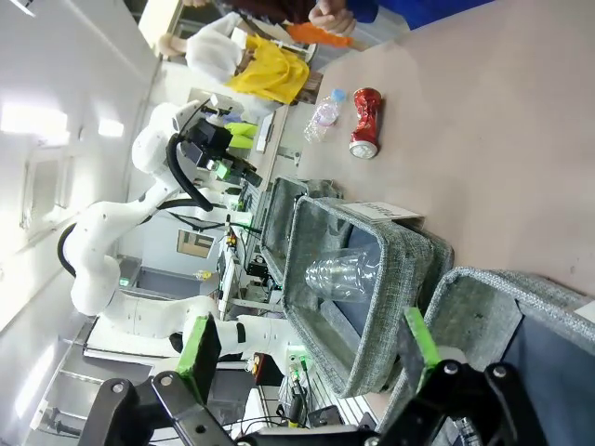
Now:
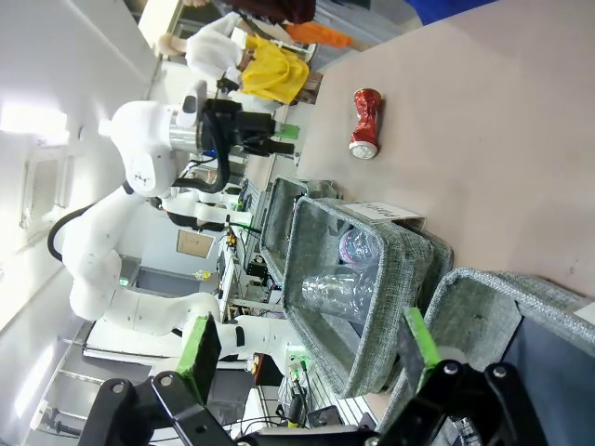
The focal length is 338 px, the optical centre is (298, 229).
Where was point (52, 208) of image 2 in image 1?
[53, 208]
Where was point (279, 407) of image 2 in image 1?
[279, 407]
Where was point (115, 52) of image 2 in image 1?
[115, 52]
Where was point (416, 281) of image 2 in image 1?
[416, 280]
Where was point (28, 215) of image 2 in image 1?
[28, 215]
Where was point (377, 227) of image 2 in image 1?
[378, 226]
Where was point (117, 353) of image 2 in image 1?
[117, 353]
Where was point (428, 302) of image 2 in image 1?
[428, 301]
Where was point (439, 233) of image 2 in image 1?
[439, 232]
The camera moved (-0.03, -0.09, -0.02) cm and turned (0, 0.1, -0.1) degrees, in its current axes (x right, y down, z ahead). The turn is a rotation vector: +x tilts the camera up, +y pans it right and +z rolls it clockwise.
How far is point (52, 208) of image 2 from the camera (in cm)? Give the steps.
Match in image 1: (53, 208)
Lens distortion: too large to triangulate
Depth by eye ≈ 255.0 cm
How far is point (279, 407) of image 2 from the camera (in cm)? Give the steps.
Match in image 1: (279, 407)
Lens distortion: too large to triangulate
Depth by eye ≈ 118.4 cm
